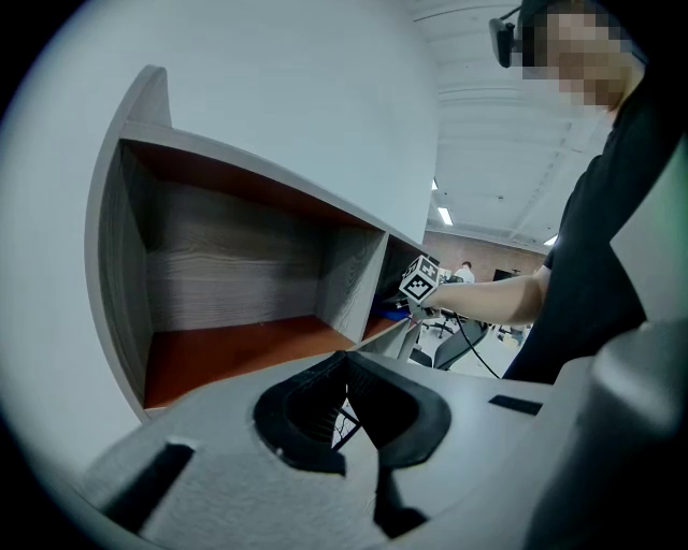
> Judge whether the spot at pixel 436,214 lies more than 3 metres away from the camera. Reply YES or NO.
YES
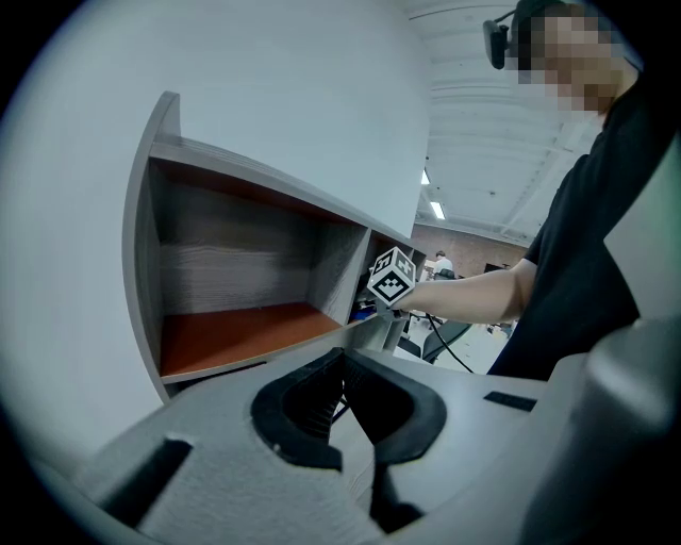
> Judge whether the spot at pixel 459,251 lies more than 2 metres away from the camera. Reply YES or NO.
YES
